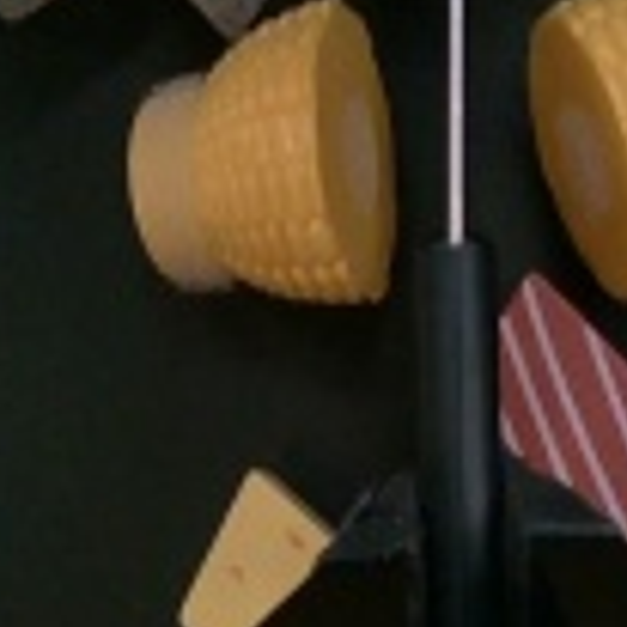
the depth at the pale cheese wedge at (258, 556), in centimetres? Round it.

18 cm

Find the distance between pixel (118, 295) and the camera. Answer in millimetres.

205 mm

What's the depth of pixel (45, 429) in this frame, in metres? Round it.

0.21 m

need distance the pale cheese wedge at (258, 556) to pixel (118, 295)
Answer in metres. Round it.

0.05 m

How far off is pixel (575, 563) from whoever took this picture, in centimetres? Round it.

10 cm

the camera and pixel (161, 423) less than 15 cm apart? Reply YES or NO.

NO

